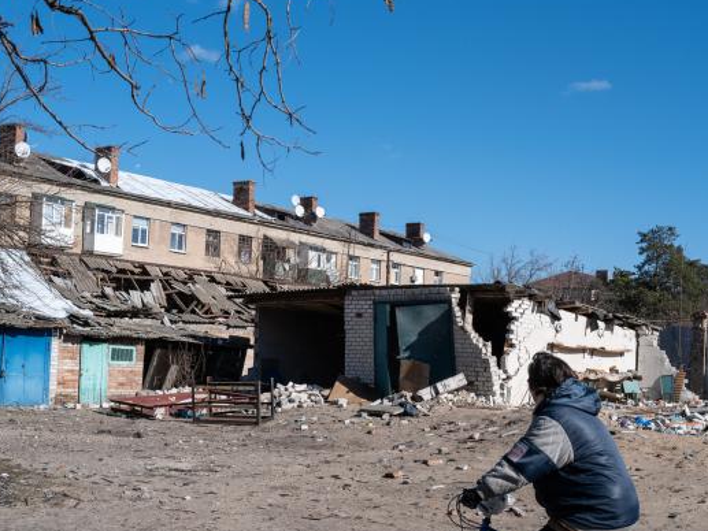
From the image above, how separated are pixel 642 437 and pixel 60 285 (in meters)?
23.7

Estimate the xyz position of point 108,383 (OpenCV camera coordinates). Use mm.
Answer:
(-7551, 3687, 28778)

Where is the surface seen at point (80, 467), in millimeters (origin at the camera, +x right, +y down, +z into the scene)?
(-3746, 2778, 12708)

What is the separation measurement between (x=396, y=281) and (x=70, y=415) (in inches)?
1466

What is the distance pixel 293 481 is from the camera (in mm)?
11928

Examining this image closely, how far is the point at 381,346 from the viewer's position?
24.0 m

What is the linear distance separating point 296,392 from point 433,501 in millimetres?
14116

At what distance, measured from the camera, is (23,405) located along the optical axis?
2582cm

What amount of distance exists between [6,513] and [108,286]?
1052 inches

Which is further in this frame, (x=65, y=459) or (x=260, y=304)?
(x=260, y=304)

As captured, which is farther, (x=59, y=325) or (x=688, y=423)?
(x=59, y=325)

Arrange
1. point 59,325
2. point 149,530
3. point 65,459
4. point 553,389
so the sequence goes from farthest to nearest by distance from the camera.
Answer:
point 59,325, point 65,459, point 149,530, point 553,389

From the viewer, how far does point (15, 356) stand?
25.9 metres

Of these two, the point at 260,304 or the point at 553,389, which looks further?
the point at 260,304

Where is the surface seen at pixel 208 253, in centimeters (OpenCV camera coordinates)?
(-745, -55, 4823)

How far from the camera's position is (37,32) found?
5.32 meters

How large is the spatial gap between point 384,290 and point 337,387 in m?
2.83

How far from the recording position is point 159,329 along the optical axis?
31.4 metres

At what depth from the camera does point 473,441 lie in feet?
48.5

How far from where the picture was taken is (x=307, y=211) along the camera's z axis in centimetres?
5510

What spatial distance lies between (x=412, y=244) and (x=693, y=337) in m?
36.6

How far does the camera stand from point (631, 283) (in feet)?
162

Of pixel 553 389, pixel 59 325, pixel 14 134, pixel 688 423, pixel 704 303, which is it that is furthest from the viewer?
pixel 704 303
